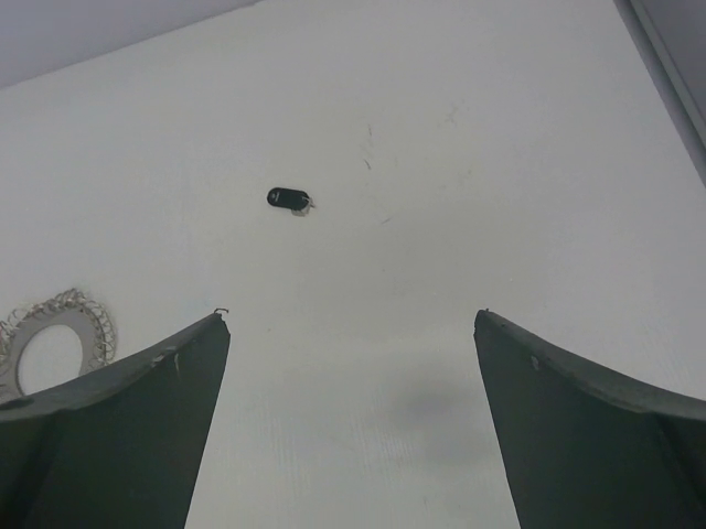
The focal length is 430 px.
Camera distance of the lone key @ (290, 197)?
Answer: The camera is 459 millimetres from the lone key @ (290, 197).
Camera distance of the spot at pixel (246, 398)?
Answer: The camera is 411 millimetres from the spot at pixel (246, 398).
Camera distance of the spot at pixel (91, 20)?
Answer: The camera is 559 millimetres from the spot at pixel (91, 20).
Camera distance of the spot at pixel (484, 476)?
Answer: The camera is 347 millimetres from the spot at pixel (484, 476).
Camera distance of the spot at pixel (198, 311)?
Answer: The camera is 449 millimetres from the spot at pixel (198, 311).
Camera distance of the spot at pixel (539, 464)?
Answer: The camera is 98 millimetres from the spot at pixel (539, 464).
